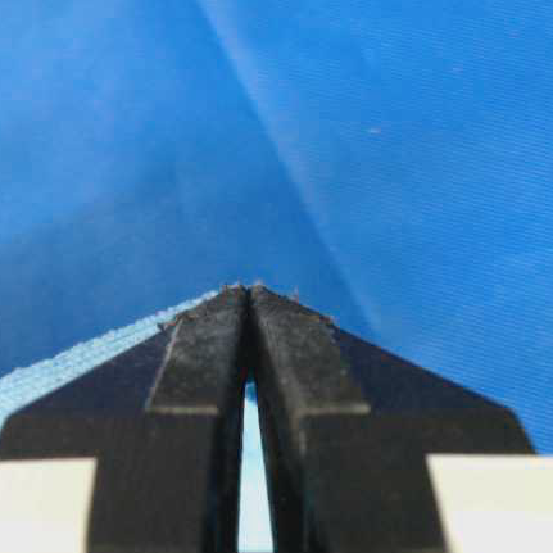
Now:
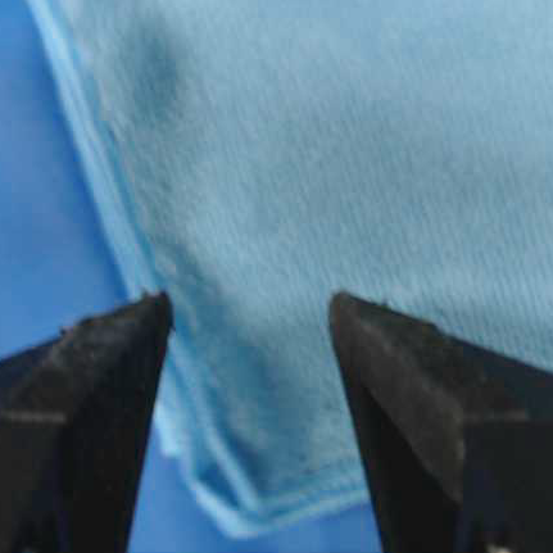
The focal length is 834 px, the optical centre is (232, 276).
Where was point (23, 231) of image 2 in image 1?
out of view
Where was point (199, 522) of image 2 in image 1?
out of view
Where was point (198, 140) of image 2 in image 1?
out of view
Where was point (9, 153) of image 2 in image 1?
out of view
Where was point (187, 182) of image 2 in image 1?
out of view
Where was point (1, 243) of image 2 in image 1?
out of view
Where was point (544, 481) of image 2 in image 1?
on the gripper
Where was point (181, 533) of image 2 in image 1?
out of view
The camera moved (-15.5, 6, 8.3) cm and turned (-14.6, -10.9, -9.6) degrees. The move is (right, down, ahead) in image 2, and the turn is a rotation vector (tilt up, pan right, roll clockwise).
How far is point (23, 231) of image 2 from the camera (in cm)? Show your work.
Match in image 1: out of view, so can't triangulate
Depth ≈ 20.6 cm
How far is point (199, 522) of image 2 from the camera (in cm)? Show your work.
Match in image 1: out of view, so can't triangulate
Depth ≈ 19.6 cm
